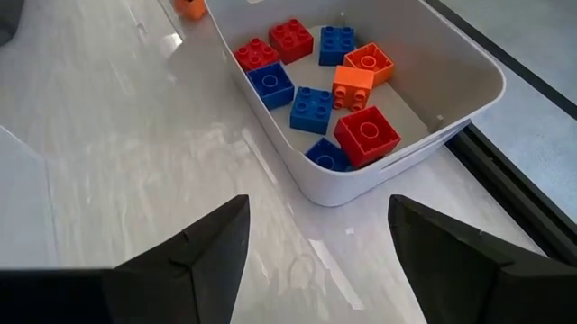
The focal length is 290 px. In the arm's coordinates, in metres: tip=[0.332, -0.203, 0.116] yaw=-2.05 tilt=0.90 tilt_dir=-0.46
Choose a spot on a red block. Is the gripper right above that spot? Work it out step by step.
Red block: pixel (289, 35)
Going straight down, the gripper lands at: (306, 270)
Offset right in the picture ≈ -0.012 m
Offset up in the picture ≈ 0.202 m
Picture right, in the arm's axes = (cos(yaw), sin(yaw)) = (cos(-2.05), sin(-2.05)) = (-0.461, -0.887)
Picture up, in the arm's axes = (-sin(yaw), cos(yaw)) = (0.887, -0.461)
Move = offset right × picture right + offset up × picture up = -0.012 × (-0.461, -0.887) + 0.202 × (0.887, -0.461) = (0.185, -0.082) m
New position = tip + move = (0.332, -0.203) + (0.185, -0.082) = (0.517, -0.285) m
Distance to move = √(0.185² + (-0.082)²) = 0.202 m
Lined up (within 0.02 m)? 0.202 ≥ 0.02, so no
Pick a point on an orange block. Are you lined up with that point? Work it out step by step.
Orange block: pixel (353, 79)
Going straight down, the gripper lands at: (306, 270)
Offset right in the picture ≈ 0.041 m
Offset up in the picture ≈ 0.141 m
Picture right, in the arm's axes = (cos(yaw), sin(yaw)) = (cos(-2.05), sin(-2.05)) = (-0.461, -0.887)
Picture up, in the arm's axes = (-sin(yaw), cos(yaw)) = (0.887, -0.461)
Move = offset right × picture right + offset up × picture up = 0.041 × (-0.461, -0.887) + 0.141 × (0.887, -0.461) = (0.106, -0.101) m
New position = tip + move = (0.332, -0.203) + (0.106, -0.101) = (0.438, -0.304) m
Distance to move = √(0.106² + (-0.101)²) = 0.146 m
Lined up (within 0.02 m)? 0.146 ≥ 0.02, so no
